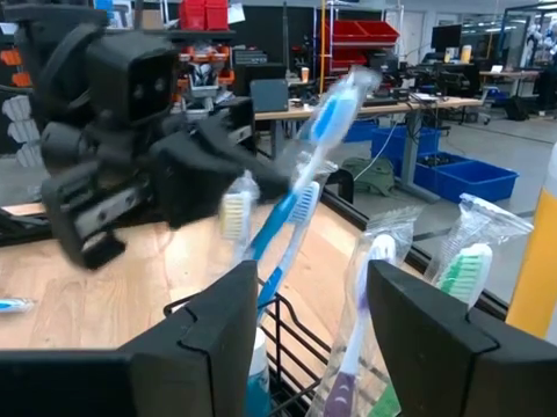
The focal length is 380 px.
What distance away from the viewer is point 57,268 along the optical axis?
1.623ft

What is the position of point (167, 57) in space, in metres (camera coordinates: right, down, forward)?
(-0.072, -0.099, 0.244)

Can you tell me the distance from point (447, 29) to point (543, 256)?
538.6 cm

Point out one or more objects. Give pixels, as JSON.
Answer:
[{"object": "basket", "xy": [276, 314]}]

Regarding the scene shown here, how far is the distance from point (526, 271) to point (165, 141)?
0.235 meters

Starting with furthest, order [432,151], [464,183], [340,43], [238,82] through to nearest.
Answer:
[340,43] → [432,151] → [464,183] → [238,82]

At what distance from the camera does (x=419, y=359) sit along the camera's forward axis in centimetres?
7.6

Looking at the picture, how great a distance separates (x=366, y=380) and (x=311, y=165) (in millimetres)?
130

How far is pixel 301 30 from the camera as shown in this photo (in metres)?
4.765

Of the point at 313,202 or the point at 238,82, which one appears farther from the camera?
the point at 238,82

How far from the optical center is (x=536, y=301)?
221mm

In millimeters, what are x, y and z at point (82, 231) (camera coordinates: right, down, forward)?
(-104, 12, 198)

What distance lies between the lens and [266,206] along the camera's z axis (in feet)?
0.767

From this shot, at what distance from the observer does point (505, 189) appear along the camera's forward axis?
2.839 metres

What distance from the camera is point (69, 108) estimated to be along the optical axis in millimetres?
268

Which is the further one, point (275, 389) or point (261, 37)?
point (261, 37)

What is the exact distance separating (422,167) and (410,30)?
9.440 feet

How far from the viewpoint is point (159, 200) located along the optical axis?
0.765ft
